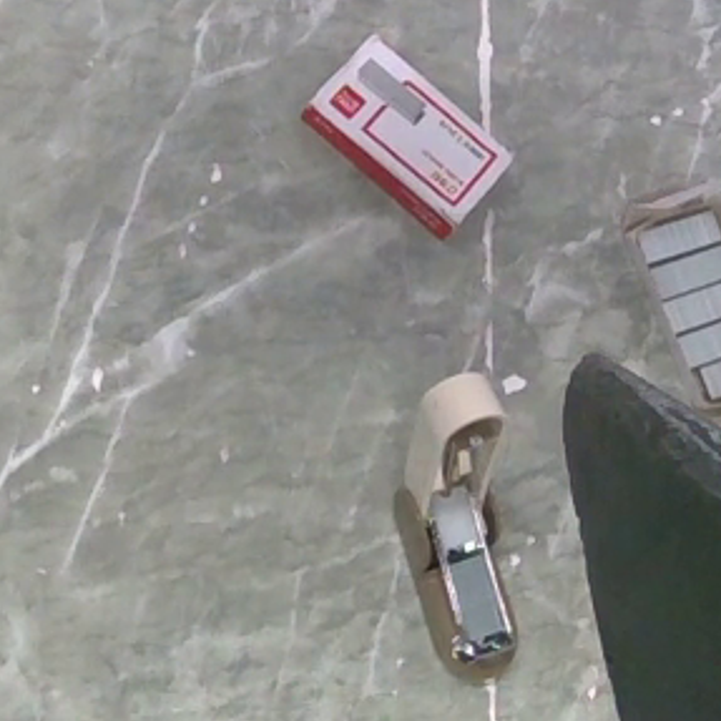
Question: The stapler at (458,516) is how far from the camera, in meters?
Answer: It's 0.349 m away.

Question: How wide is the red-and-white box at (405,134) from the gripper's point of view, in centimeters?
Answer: 4.0 cm

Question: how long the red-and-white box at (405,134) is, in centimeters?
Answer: About 6.9 cm, I think.

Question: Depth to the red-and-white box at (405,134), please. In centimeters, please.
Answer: Estimated at 38.5 cm.

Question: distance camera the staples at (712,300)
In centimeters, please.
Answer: Roughly 40.2 cm.

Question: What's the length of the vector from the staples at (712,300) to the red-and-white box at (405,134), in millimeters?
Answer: ~131 mm

